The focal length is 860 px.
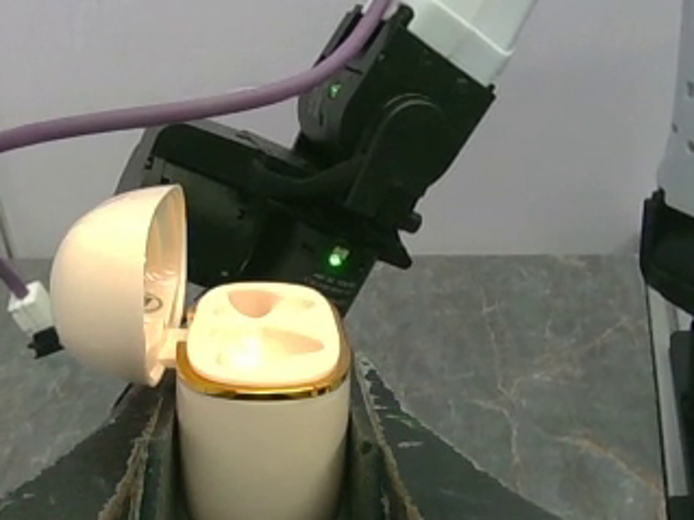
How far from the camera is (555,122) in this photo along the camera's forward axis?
2.587 feet

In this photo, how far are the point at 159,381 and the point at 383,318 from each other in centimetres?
60.3

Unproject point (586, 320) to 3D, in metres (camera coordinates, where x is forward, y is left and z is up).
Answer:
(0.682, -0.186, -0.048)

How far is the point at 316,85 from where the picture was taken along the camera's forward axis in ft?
1.233

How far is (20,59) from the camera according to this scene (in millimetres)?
899

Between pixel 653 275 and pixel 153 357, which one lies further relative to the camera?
pixel 653 275

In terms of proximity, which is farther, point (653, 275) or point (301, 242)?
point (653, 275)

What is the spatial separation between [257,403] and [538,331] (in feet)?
1.943

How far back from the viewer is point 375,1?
1.220 ft

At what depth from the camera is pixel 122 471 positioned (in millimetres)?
91

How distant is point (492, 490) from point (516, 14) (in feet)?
0.998

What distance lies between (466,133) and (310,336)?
26.5 centimetres

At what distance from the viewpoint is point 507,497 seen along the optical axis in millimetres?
90

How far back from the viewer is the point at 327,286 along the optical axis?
0.383 metres

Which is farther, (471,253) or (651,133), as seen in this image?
(471,253)

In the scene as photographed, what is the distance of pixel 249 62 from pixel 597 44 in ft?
1.055

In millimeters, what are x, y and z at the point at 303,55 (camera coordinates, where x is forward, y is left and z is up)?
(819, 42, 196)

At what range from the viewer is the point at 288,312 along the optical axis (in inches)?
4.84

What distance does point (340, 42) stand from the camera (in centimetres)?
39.3

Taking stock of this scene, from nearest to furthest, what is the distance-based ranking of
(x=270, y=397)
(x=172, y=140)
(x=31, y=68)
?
1. (x=270, y=397)
2. (x=172, y=140)
3. (x=31, y=68)

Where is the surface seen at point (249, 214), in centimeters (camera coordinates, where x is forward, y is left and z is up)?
(36.7, 4.3, 2.0)

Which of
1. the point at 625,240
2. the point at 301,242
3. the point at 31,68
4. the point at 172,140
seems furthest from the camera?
the point at 31,68
